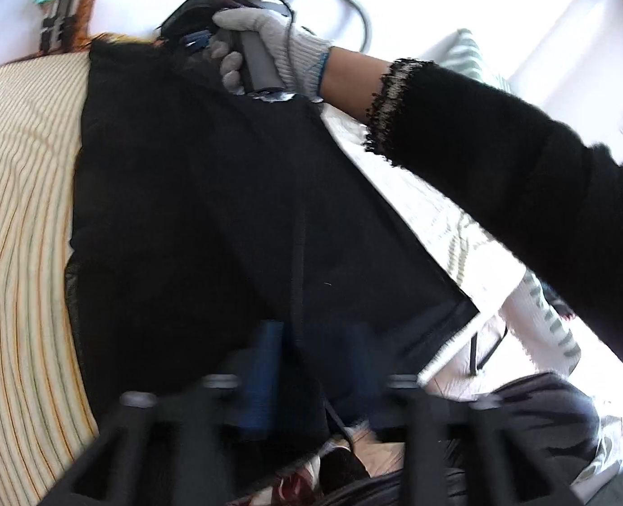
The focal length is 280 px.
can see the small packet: False.
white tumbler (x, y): White tumbler not visible.
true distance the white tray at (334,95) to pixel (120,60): No white tray in this image.
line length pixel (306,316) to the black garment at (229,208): 9 cm.
